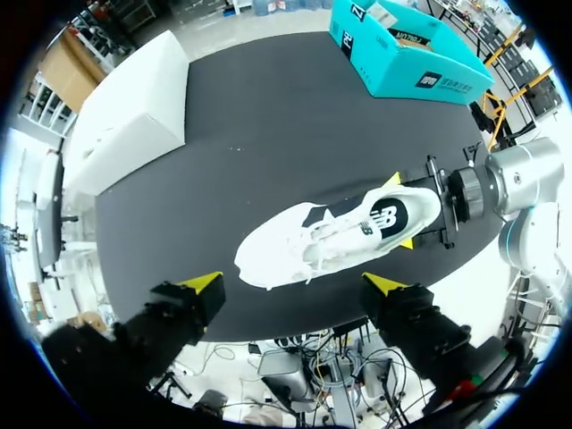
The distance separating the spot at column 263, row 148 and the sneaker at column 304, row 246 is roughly one hundred eighty-nine millimetres.
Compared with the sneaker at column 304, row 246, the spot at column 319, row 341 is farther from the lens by six hundred thirty-six millimetres.
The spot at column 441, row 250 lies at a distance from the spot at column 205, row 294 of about four hundred eleven millimetres.
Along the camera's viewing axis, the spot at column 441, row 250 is two hundred eighty-six millimetres out.
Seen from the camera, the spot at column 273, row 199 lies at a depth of three hundred seven millimetres.
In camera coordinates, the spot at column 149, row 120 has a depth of two hundred nine millimetres.
